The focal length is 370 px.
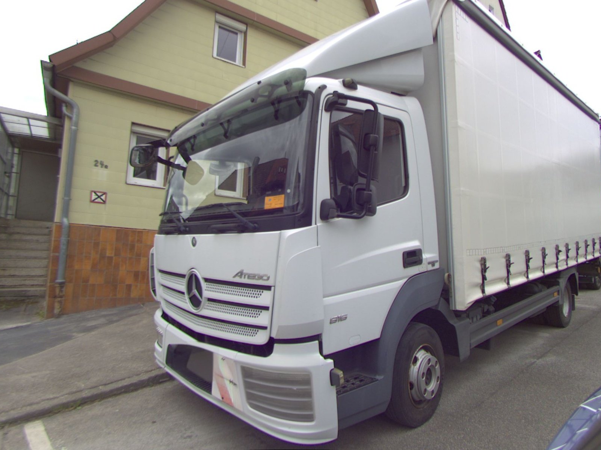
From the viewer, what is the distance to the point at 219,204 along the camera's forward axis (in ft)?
10.2

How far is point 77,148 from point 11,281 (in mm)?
3858

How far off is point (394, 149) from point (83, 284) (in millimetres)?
5985

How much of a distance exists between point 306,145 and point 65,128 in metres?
5.95

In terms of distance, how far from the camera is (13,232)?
9.52 meters

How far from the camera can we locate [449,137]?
124 inches

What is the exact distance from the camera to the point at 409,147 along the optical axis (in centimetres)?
289

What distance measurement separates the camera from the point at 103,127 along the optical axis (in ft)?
22.5

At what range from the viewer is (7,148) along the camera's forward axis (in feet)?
32.8

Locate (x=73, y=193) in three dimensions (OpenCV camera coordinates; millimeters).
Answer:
(-4041, -548, 6568)

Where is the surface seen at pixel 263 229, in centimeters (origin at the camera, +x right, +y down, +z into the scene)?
(-23, 3, 229)

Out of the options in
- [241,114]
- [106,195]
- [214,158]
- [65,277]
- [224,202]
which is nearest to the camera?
[224,202]

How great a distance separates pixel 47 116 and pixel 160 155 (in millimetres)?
6716

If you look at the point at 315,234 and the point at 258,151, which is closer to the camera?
the point at 315,234

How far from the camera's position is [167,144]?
3709 millimetres

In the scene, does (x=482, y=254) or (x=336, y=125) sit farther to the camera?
(x=482, y=254)

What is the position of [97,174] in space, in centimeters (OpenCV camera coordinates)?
(-374, -90, 680)

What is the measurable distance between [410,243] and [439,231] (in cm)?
65

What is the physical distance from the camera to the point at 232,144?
3533mm

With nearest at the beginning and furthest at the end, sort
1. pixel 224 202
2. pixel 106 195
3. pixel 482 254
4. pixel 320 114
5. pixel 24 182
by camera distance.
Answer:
pixel 320 114 → pixel 224 202 → pixel 482 254 → pixel 106 195 → pixel 24 182

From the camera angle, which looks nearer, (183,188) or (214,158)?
(183,188)

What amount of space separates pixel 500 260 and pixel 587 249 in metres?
3.52

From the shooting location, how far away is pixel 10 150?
36.4 feet
